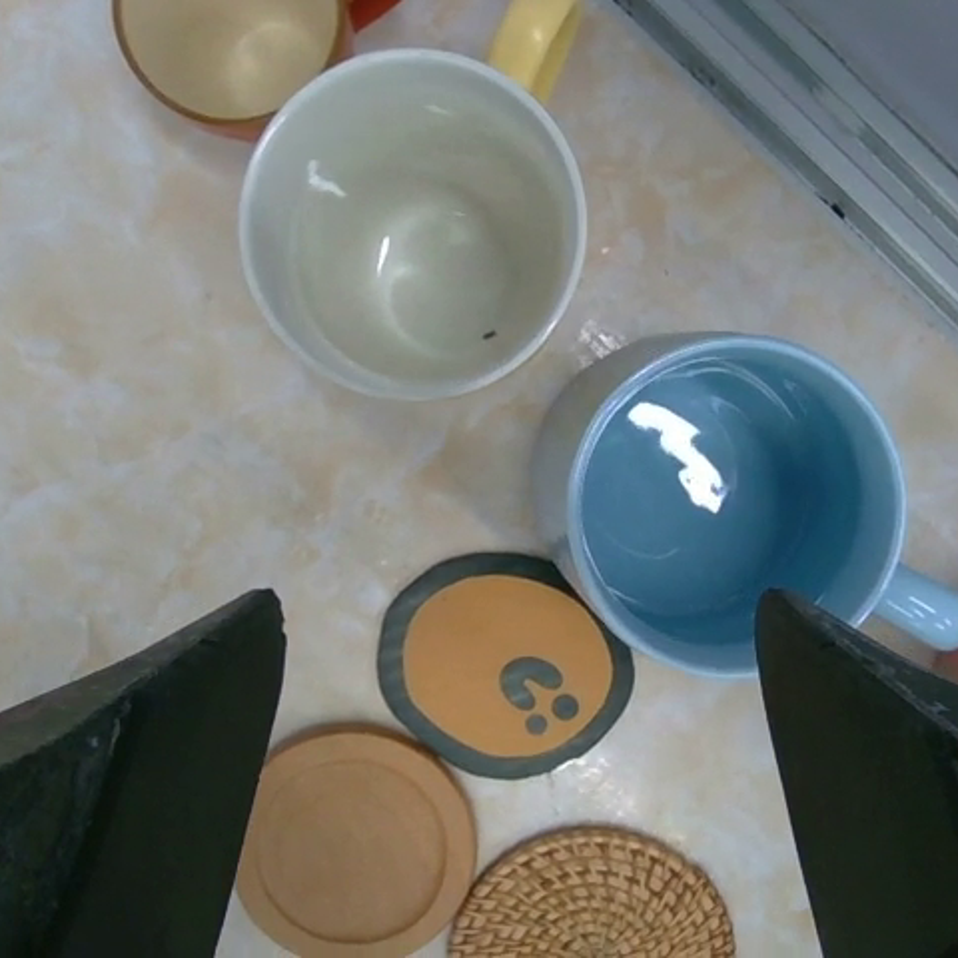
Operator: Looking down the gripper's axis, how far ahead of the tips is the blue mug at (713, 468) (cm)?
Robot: 12.1 centimeters
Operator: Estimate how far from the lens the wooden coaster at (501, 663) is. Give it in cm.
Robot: 31.1 centimeters
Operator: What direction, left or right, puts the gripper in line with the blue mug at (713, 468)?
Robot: right
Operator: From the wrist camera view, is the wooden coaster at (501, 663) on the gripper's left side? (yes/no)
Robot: yes
